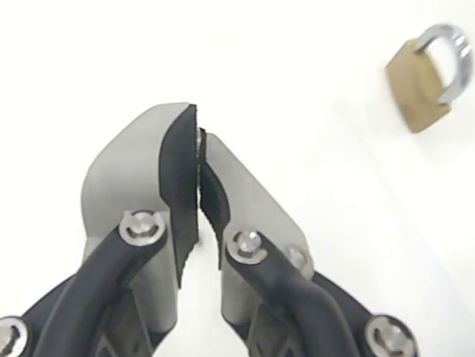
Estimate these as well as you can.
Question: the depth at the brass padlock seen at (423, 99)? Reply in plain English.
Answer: The brass padlock seen at (423, 99) appears at a camera distance of 21 centimetres.

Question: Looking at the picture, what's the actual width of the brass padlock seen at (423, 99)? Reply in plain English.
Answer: From the image, the width of the brass padlock seen at (423, 99) is estimated at 4 centimetres.

